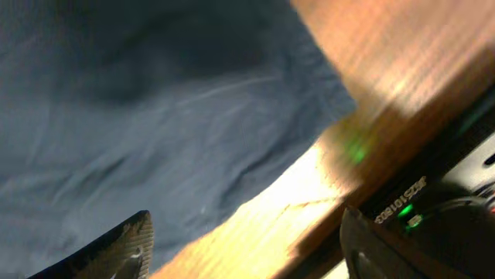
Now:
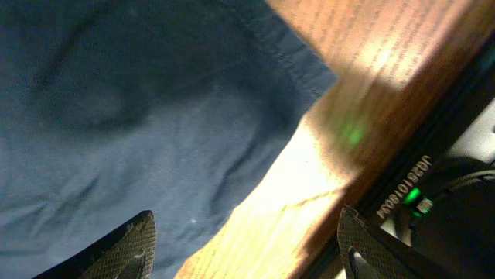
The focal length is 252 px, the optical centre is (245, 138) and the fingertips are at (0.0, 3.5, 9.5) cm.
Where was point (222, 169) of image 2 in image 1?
[239, 168]
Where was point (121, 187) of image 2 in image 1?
[145, 170]
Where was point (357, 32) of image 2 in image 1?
[382, 60]
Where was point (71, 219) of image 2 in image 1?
[93, 192]
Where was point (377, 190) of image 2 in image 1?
[374, 201]
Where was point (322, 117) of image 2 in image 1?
[337, 130]
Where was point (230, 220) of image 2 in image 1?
[235, 214]
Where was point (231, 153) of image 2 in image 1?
[250, 156]
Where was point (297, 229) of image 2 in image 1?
[294, 229]
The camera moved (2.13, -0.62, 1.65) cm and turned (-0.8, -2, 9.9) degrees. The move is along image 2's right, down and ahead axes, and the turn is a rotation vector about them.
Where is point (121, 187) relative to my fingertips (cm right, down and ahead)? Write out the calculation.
In image 1: (145, 170)
Lens distortion: small
Without the rotation = (145, 170) rotated by (0.8, 2, -9.9) degrees = (162, 182)
Shift in x = 162 - 121 = 41 px
Pixels from centre = 162 - 245 = -83 px
Depth = (focal length * move right - pixels from centre * move ahead) / shift = (252 * 2.13 - (-83) * 1.65) / 41 = (536.76 - (-136.95)) / 41 = 673.71 / 41 = 16.4 cm
Right of the camera = (x - centre x) * depth / focal length = (121 - 245) * 16.4 / 252 = -8.1 cm
Down from the camera = (y - centre y) * depth / focal length = (187 - 138) * 16.4 / 252 = 3.2 cm
From the fingertips = (right, down, depth) - fingertips = (-8.1, 3.2, 16.4) - (0.0, 3.5, 9.5) = (-8.1, -0.3, 6.9) cm
Between the fingers? no
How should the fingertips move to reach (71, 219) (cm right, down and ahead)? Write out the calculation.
In image 1: (93, 192)
Lens distortion: small
Without the rotation = (93, 192) rotated by (0.8, 2, -9.9) degrees = (116, 211)
Shift in x = 116 - 71 = 45 px
Pixels from centre = 116 - 245 = -129 px
Depth = (focal length * move right - pixels from centre * move ahead) / shift = (252 * 2.13 - (-129) * 1.65) / 45 = (536.76 - (-212.85)) / 45 = 749.61 / 45 = 16.7 cm
Right of the camera ≈ -11.7 cm
Down from the camera ≈ 5.4 cm
From the fingertips = (right, down, depth) - fingertips = (-11.7, 5.4, 16.7) - (0.0, 3.5, 9.5) = (-11.7, 1.9, 7.2) cm
Between the fingers? no
